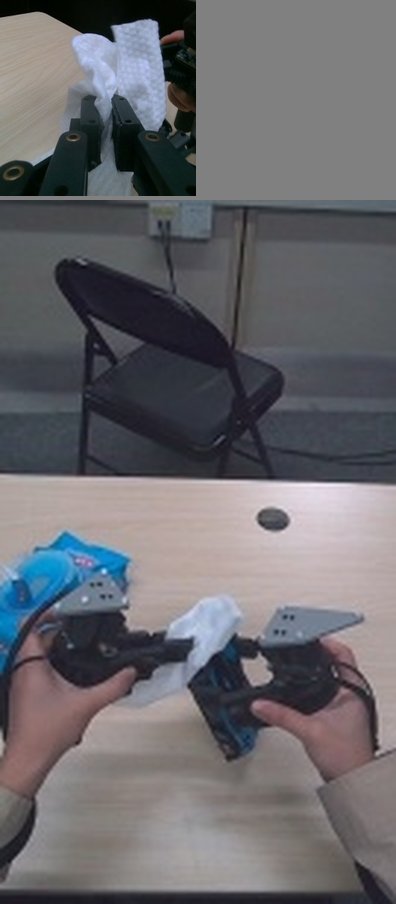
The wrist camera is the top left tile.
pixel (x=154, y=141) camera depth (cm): 6.6
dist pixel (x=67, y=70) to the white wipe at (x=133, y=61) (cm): 27.2
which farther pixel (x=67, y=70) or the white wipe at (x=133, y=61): pixel (x=67, y=70)
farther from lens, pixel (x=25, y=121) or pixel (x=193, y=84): pixel (x=25, y=121)
